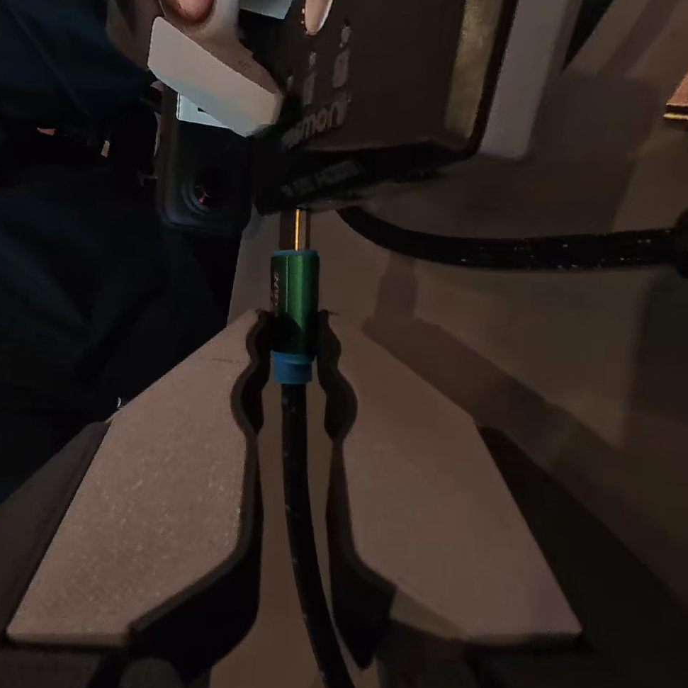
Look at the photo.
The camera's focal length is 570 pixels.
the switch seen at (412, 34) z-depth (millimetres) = 83
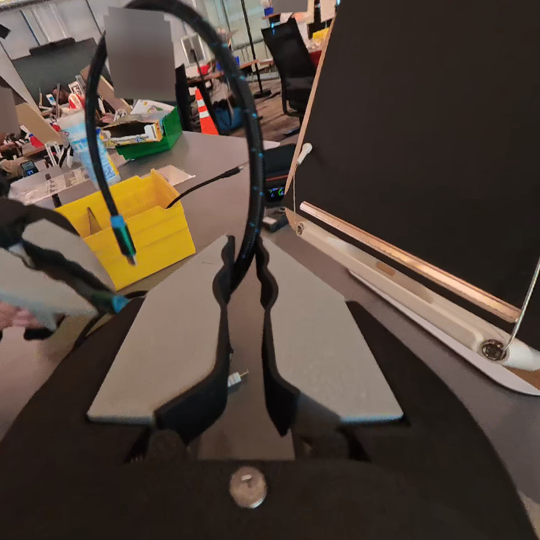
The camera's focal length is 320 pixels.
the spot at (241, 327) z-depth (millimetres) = 364
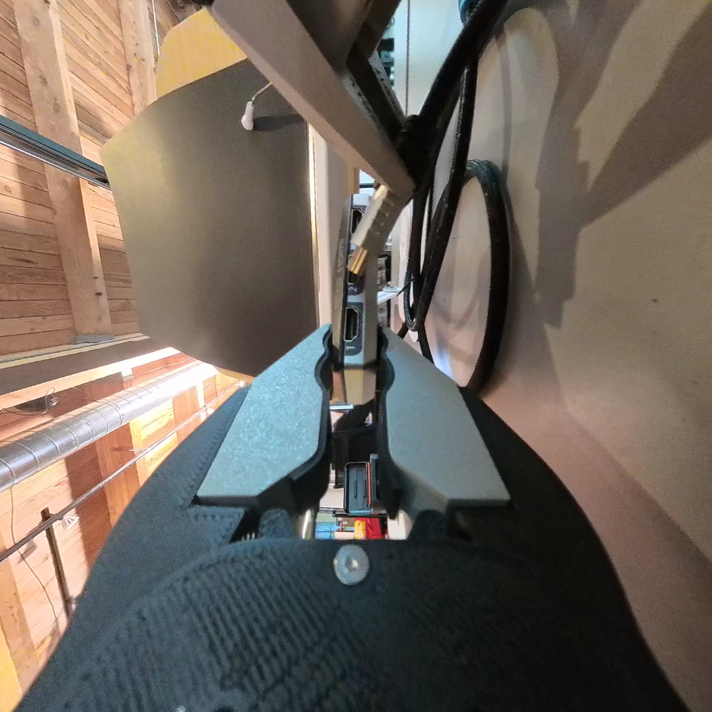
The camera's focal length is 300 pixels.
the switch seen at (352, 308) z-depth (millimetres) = 119
